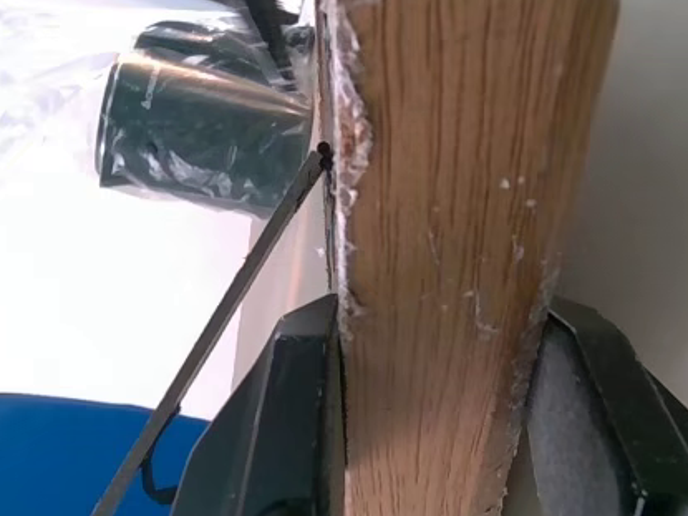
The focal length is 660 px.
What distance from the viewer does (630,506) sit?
0.06m

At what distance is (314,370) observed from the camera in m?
0.07

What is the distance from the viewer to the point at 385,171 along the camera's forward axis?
6.7cm

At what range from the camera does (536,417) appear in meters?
0.09

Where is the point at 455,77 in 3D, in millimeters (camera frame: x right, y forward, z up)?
(11, 63, 17)

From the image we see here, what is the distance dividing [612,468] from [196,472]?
0.04m

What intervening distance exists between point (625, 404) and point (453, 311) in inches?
0.85

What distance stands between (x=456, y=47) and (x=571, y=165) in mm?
18

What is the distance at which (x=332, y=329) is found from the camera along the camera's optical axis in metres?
0.09

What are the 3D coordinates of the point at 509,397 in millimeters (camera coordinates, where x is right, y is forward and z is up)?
(23, 89, -19)

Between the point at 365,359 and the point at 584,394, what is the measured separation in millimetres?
26

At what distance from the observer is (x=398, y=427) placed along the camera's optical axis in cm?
9.1

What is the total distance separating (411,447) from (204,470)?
0.123 feet

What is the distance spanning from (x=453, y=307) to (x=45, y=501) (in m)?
0.24

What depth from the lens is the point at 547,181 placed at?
0.07 meters

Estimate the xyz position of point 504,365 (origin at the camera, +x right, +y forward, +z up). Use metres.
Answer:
(0.021, 0.084, -0.014)

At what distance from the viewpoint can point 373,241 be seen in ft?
0.23

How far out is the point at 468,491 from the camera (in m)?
0.11
